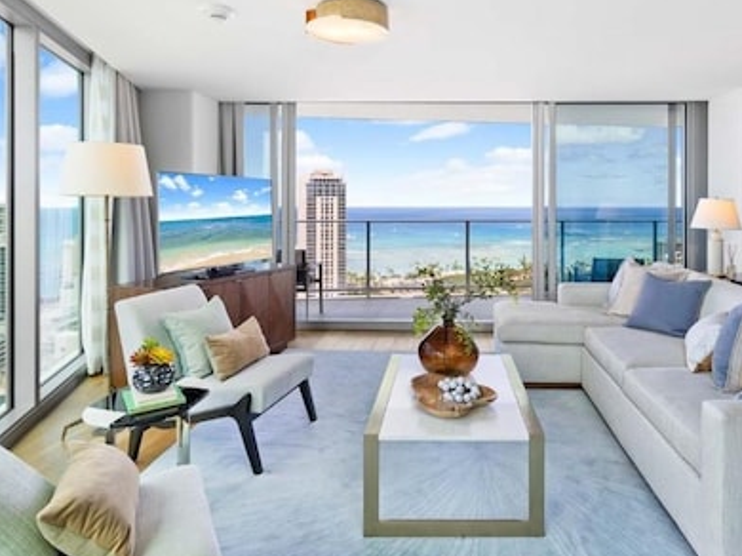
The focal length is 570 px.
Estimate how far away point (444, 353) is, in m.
2.846
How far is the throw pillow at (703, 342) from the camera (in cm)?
292.0
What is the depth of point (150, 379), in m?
2.406
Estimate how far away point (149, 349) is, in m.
2.441
